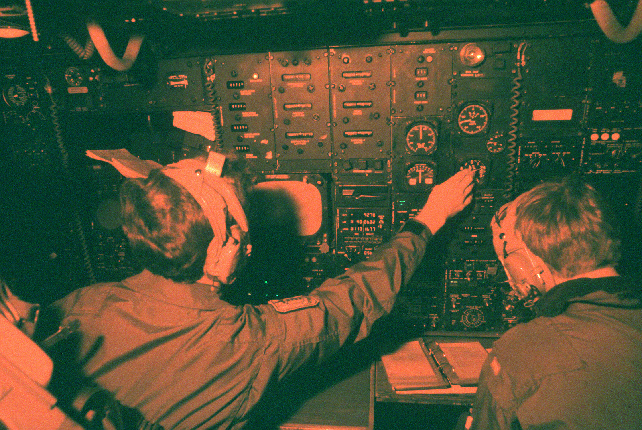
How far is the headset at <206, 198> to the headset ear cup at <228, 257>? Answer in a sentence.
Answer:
The headset ear cup at <228, 257> lies at a distance from the headset at <206, 198> of about 105 mm.
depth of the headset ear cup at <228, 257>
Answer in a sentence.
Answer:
Looking through the camera, the headset ear cup at <228, 257> is about 679 mm away.
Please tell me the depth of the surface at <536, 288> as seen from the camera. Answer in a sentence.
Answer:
From where the picture was taken, the surface at <536, 288> is about 725 mm away.
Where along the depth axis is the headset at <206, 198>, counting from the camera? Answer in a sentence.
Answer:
The z-distance from the camera to the headset at <206, 198> is 655 mm.
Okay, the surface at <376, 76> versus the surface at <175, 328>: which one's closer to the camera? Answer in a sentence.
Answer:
Of the surface at <376, 76> and the surface at <175, 328>, the lower depth value goes to the surface at <175, 328>.
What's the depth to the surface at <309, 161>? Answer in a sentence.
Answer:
The picture puts the surface at <309, 161> at a depth of 963 mm.
